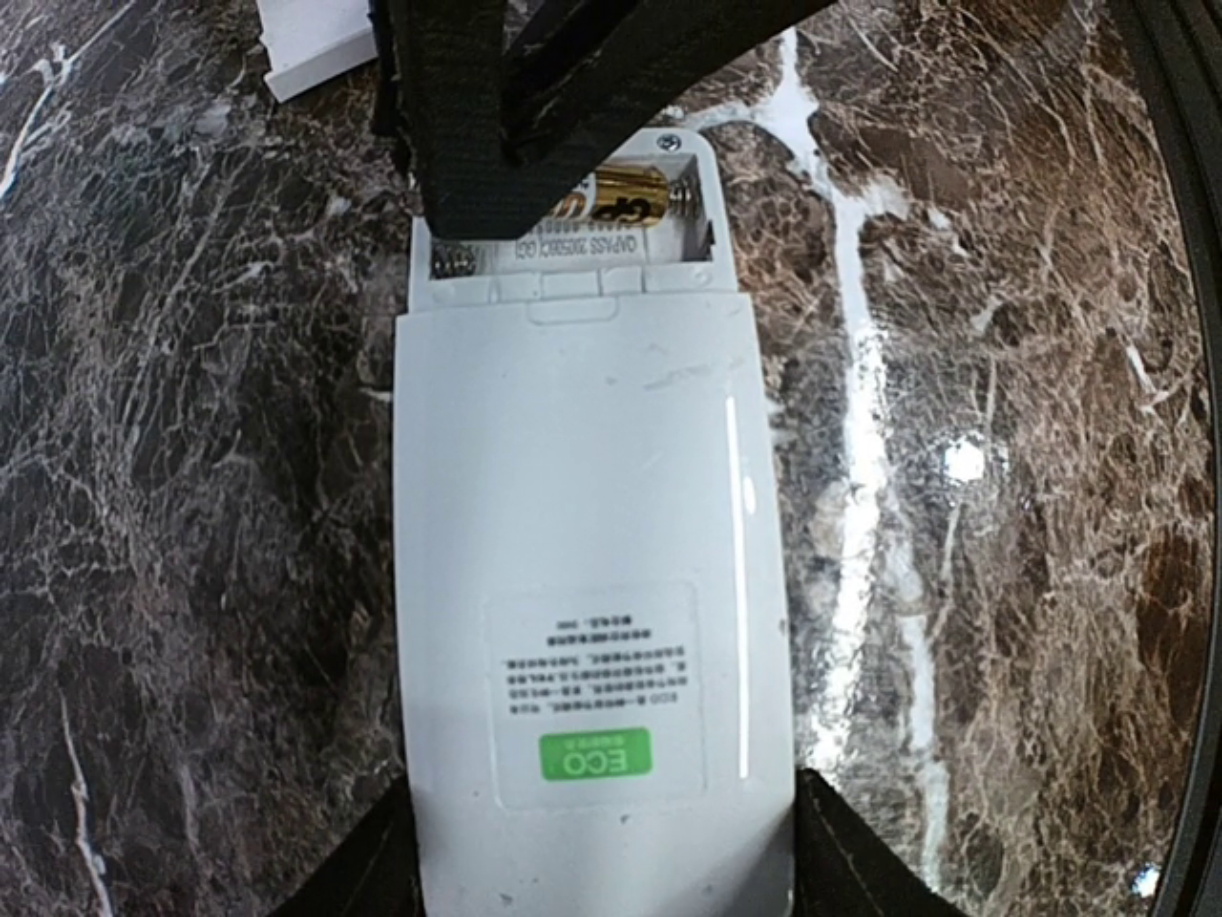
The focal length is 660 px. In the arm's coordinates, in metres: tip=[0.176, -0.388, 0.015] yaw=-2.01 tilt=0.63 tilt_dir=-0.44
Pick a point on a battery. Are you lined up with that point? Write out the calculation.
Battery: pixel (634, 195)
Where the gripper would land if lowered vertically: (610, 808)
Gap right in the picture ~ 0.005 m
Gap up in the picture ~ 0.096 m
Picture right, in the arm's axes = (cos(yaw), sin(yaw)) = (cos(-2.01), sin(-2.01)) = (-0.425, -0.905)
Picture up, in the arm's axes = (-sin(yaw), cos(yaw)) = (0.905, -0.425)
Move = gap right * picture right + gap up * picture up = 0.005 * (-0.425, -0.905) + 0.096 * (0.905, -0.425) = (0.085, -0.045) m
Goal = tip + move = (0.176, -0.388) + (0.085, -0.045) = (0.261, -0.433) m
Distance to move = sqrt(0.085**2 + (-0.045)**2) = 0.096 m
Lined up (within 0.02 m)? 0.096 >= 0.02, so no
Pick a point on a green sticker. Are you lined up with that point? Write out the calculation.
Green sticker: pixel (575, 755)
Where the gripper would land if lowered vertically: (610, 808)
Gap right in the picture ~ -0.005 m
Gap up in the picture ~ 0.012 m
Picture right, in the arm's axes = (cos(yaw), sin(yaw)) = (cos(-2.01), sin(-2.01)) = (-0.425, -0.905)
Picture up, in the arm's axes = (-sin(yaw), cos(yaw)) = (0.905, -0.425)
Move = gap right * picture right + gap up * picture up = -0.005 * (-0.425, -0.905) + 0.012 * (0.905, -0.425) = (0.013, -0.001) m
Goal = tip + move = (0.176, -0.388) + (0.013, -0.001) = (0.189, -0.389) m
Distance to move = sqrt(0.013**2 + (-0.001)**2) = 0.013 m
Lined up (within 0.02 m)? 0.013 < 0.02, so yes
